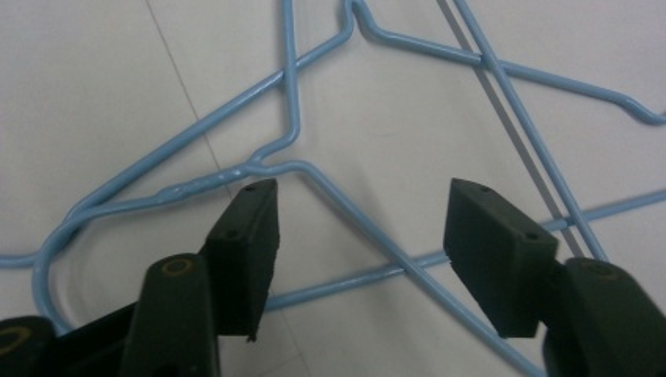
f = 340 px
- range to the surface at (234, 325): 72 millimeters
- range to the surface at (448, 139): 151 millimeters
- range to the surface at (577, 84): 162 millimeters
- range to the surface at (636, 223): 158 millimeters
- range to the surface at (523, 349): 140 millimeters
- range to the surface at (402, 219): 142 millimeters
